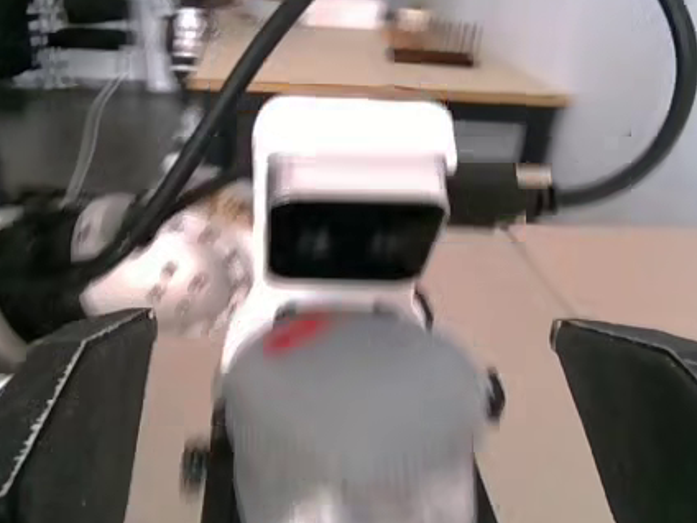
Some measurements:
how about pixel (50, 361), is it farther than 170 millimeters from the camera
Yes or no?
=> no
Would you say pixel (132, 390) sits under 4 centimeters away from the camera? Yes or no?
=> no
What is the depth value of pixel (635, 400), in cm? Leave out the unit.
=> 8.5
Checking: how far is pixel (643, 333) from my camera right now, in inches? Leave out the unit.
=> 3.5
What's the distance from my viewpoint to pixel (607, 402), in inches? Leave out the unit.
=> 3.6
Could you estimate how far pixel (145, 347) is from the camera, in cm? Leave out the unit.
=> 9.7
